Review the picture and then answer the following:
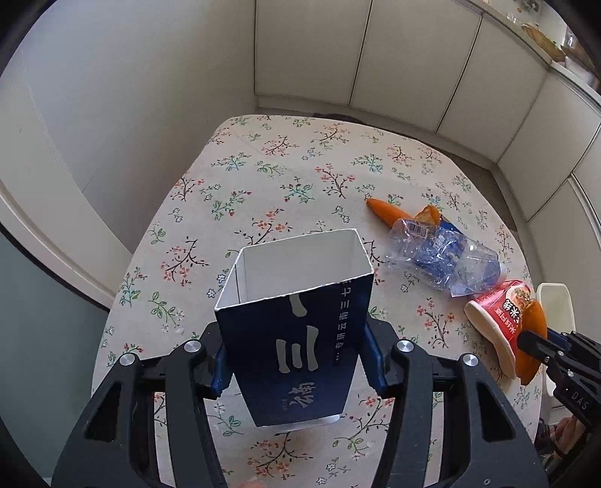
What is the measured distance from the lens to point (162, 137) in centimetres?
38.1

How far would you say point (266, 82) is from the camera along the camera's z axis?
2.502 feet

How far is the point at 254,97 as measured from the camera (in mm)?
831

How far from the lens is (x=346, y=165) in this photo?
30.6 cm

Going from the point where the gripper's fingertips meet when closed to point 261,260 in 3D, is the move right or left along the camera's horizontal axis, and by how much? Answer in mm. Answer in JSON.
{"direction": "left", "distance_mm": 24}

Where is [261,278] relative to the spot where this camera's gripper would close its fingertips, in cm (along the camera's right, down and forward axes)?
(-2.4, -1.4, 1.2)

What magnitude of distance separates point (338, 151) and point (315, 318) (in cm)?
29.7

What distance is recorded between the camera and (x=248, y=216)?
25.9 cm

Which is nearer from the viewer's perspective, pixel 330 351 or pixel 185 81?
pixel 330 351

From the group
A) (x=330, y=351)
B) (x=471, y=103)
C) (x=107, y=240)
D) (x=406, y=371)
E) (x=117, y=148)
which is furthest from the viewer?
(x=471, y=103)

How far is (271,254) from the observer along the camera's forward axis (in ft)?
0.461

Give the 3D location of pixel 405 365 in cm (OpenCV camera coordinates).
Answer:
(3.6, 4.1, 6.7)

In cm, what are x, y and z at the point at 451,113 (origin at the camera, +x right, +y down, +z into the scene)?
(62.3, -54.4, 69.0)

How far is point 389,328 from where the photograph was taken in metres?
0.088

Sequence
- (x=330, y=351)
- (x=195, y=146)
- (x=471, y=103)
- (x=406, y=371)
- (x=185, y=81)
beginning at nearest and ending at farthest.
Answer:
(x=406, y=371)
(x=330, y=351)
(x=185, y=81)
(x=195, y=146)
(x=471, y=103)

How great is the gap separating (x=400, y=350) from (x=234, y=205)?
0.787 ft

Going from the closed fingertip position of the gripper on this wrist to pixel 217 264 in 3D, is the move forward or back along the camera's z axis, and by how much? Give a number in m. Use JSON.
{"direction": "forward", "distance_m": 0.097}

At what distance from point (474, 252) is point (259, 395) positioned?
277 millimetres

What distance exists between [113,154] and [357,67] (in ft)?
2.675

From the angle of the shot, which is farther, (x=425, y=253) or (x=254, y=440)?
(x=425, y=253)

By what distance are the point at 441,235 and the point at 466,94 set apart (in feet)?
2.770

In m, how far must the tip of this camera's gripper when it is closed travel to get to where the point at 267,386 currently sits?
0.051

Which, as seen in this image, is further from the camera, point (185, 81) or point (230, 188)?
point (185, 81)

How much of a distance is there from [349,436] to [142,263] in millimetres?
274

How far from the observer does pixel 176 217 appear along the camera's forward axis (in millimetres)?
252

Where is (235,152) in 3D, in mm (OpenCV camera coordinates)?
(-98, -139, 319)

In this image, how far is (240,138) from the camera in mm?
340
